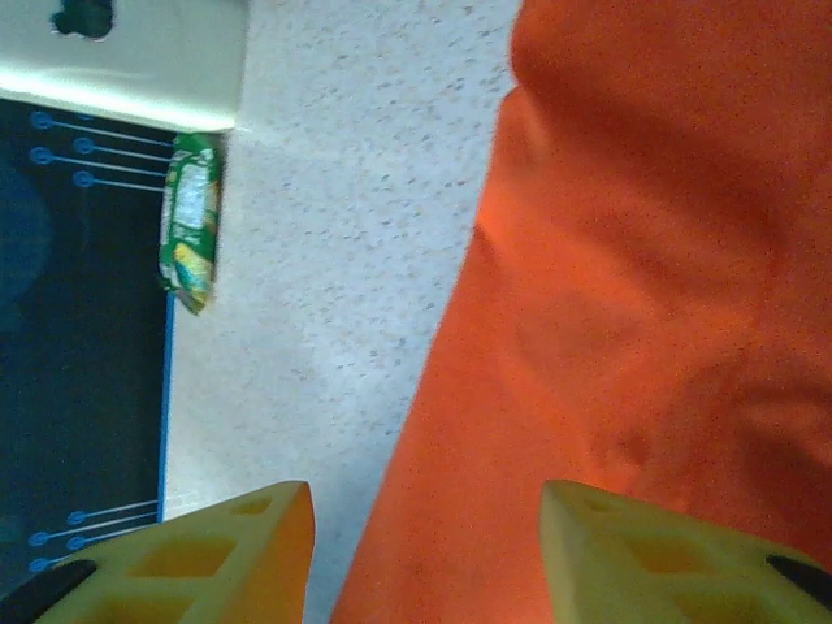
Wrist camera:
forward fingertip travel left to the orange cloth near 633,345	79mm
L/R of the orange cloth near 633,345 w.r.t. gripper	Right
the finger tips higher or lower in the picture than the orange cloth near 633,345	Lower
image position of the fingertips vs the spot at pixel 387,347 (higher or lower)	Lower
